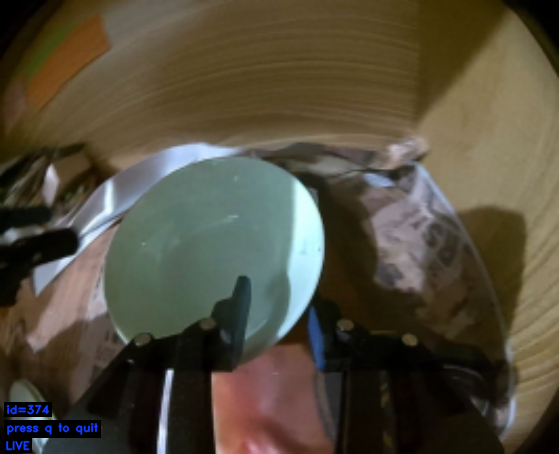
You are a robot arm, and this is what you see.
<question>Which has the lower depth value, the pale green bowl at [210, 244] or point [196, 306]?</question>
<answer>point [196, 306]</answer>
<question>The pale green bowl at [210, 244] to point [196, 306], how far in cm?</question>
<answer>5.1 centimeters</answer>
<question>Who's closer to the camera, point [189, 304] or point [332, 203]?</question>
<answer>point [189, 304]</answer>
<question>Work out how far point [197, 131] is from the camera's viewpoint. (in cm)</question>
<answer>21.7 centimeters</answer>
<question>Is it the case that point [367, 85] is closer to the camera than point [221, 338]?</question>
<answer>no</answer>
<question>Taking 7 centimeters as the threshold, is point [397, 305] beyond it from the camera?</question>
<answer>yes</answer>
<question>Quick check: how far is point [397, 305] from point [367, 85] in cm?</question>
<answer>19.6 centimeters</answer>
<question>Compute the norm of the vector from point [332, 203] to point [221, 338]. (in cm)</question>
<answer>15.2 centimeters</answer>
